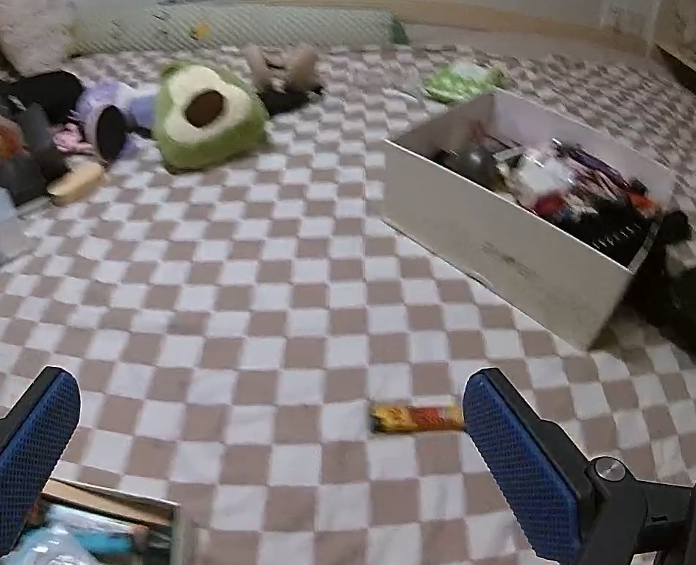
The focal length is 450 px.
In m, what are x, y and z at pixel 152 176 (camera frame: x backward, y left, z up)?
(-0.628, 0.293, 0.159)

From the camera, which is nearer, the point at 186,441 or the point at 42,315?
the point at 186,441

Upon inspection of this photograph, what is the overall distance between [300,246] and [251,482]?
288 millimetres

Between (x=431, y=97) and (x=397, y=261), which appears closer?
(x=397, y=261)

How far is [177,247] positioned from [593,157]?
555 mm

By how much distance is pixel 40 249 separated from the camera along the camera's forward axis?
0.51m

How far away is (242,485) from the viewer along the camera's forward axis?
0.33 m

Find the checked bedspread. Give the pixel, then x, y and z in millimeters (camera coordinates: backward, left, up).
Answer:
[270, 280], at (-490, 84, 2)

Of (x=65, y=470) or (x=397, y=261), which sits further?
(x=397, y=261)

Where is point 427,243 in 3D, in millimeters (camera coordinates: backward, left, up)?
(-539, -96, 46)

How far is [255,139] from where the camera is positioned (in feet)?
2.13

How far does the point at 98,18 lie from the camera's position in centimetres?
97.2

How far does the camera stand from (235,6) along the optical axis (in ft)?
3.38

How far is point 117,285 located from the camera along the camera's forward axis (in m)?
0.47

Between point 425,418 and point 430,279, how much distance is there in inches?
7.13

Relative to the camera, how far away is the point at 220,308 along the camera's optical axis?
456 millimetres

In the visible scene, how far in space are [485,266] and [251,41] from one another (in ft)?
2.91

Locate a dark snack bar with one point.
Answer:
(415,418)

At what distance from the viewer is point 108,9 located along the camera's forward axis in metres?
1.00
